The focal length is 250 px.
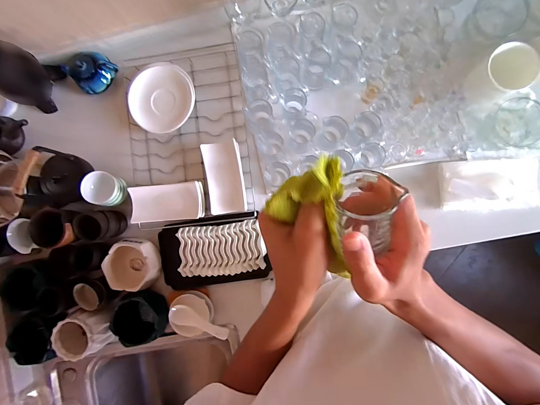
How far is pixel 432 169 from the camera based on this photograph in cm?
54.5

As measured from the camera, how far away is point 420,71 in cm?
51.2

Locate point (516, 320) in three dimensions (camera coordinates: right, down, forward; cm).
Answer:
(147.7, 70.5, 152.3)

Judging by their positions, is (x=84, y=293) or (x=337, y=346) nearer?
(x=337, y=346)

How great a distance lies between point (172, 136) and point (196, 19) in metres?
0.260

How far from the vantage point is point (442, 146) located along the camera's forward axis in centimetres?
54.9

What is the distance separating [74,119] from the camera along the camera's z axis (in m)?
0.637

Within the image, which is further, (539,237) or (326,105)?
(539,237)

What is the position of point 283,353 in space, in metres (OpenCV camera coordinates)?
(0.014, 0.161, 0.271)

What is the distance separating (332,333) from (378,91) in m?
0.477

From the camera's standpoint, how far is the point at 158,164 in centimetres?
60.2

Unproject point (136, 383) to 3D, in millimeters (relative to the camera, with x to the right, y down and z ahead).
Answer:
(-405, 549, 772)

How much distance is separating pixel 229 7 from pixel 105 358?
2.769 feet

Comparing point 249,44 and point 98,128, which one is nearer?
point 249,44

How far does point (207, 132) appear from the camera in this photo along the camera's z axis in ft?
1.923

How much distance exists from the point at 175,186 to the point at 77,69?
1.127 feet

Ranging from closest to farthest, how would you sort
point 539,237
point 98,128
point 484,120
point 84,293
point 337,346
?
point 337,346 < point 484,120 < point 84,293 < point 98,128 < point 539,237

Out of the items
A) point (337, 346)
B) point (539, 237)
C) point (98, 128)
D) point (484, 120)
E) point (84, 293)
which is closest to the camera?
point (337, 346)

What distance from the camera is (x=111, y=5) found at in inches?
19.99

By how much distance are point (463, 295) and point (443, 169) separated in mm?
1464

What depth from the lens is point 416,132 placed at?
0.521 meters

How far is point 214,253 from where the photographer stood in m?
0.539

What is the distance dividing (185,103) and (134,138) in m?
0.145
